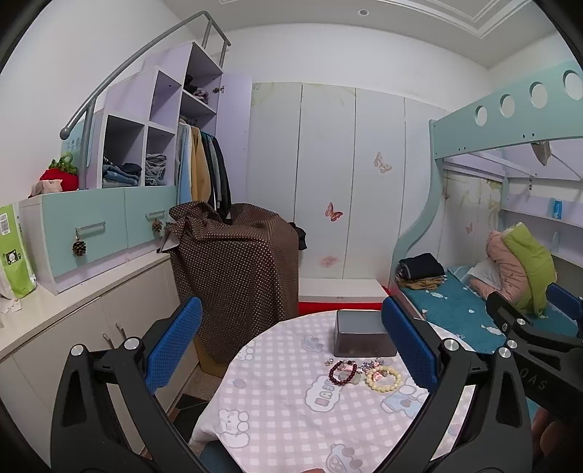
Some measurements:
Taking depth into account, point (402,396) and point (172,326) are 41 centimetres apart.
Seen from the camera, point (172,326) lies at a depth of 8 centimetres.
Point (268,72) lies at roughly 138 centimetres from the camera.
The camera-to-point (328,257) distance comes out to 162 centimetres.
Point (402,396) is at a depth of 29 centimetres.
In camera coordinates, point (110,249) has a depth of 61 centimetres.
